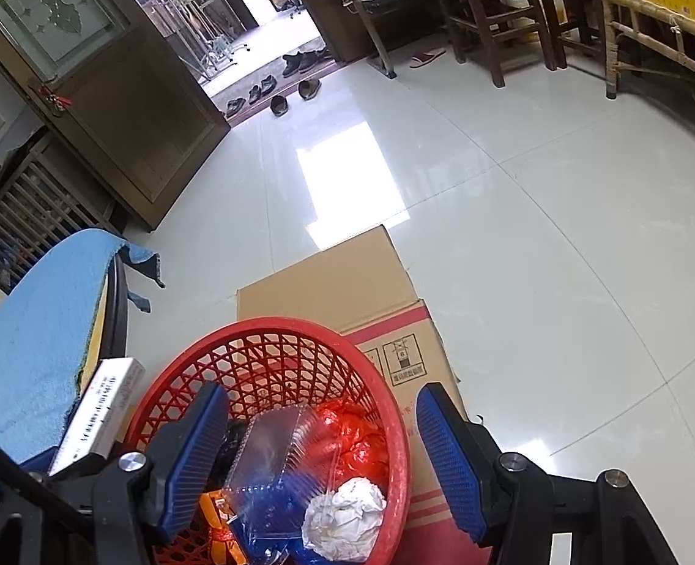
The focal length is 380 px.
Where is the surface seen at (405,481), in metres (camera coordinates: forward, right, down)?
(0.178, 0.033, 0.105)

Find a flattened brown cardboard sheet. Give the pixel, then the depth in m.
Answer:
[325,277], 0.466 m

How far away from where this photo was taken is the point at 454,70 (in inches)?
63.07

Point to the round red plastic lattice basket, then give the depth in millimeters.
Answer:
(377,458), 237 millimeters

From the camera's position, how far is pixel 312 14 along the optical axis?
6.321ft

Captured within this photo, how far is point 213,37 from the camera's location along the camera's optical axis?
12.861 ft

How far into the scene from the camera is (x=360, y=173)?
1.38 m

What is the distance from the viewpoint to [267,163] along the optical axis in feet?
5.79

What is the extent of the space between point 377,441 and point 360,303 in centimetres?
19.9

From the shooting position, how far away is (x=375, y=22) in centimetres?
193.0

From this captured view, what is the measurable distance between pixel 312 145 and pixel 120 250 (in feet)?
4.57

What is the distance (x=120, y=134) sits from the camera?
5.352 feet

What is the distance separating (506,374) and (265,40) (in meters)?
4.66

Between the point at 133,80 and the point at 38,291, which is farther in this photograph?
the point at 133,80

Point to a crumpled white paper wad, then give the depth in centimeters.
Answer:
[344,519], 20.5 centimeters

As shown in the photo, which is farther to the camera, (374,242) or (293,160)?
(293,160)

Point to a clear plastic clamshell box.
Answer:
(276, 443)

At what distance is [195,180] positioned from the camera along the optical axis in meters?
2.05

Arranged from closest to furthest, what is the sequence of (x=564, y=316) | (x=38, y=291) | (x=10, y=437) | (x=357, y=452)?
(x=357, y=452)
(x=10, y=437)
(x=38, y=291)
(x=564, y=316)

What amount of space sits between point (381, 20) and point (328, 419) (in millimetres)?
2418

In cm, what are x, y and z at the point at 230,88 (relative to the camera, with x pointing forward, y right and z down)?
(310.7, -107.3, -184.8)
